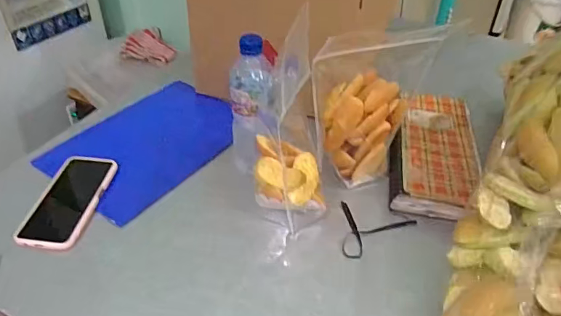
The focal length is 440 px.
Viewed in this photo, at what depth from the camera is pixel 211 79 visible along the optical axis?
34.76 inches

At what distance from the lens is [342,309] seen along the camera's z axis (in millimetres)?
544

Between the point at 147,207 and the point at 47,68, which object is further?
the point at 47,68

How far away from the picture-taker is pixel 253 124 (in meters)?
0.64

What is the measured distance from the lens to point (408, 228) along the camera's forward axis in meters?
0.64

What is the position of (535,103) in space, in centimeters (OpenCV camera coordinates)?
(32.4, -7.0, 56.5)

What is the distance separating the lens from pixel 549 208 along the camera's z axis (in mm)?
499

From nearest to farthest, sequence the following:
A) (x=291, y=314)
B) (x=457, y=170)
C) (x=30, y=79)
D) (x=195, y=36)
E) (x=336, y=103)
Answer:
1. (x=291, y=314)
2. (x=336, y=103)
3. (x=457, y=170)
4. (x=195, y=36)
5. (x=30, y=79)

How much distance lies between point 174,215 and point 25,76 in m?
0.80

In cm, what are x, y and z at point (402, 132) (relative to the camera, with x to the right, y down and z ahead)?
(21.0, -4.4, 76.6)

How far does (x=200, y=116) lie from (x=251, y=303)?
17.35 inches

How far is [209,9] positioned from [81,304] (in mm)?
562

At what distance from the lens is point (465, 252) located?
505 millimetres

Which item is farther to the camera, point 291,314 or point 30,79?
point 30,79

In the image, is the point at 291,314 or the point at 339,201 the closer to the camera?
the point at 291,314

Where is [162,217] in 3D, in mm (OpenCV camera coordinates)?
(-174, 87, 654)

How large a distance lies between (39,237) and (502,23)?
192.9cm

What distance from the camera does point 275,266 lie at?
1.942 feet

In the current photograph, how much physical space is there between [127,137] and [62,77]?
0.55 m

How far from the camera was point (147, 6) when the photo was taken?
4.380ft

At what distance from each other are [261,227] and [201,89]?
0.36 m

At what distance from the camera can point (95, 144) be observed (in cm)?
77.7

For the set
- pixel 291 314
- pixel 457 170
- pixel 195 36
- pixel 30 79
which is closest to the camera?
pixel 291 314
